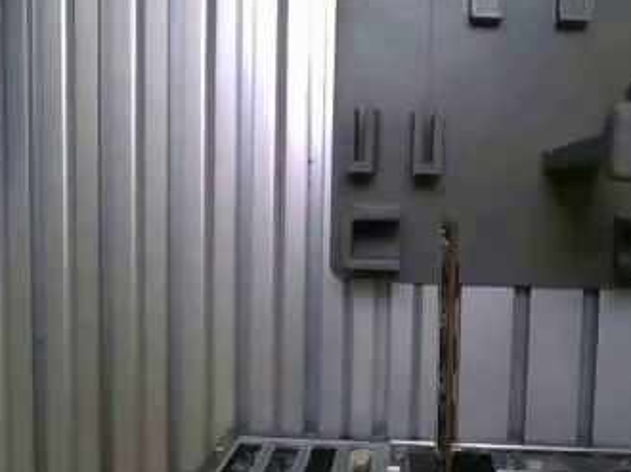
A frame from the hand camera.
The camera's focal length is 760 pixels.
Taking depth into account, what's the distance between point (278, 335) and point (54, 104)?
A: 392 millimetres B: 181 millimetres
B: 181 millimetres

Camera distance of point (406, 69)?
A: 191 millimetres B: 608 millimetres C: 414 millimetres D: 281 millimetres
C: 414 millimetres

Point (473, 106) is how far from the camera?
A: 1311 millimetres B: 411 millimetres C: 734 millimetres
B: 411 millimetres

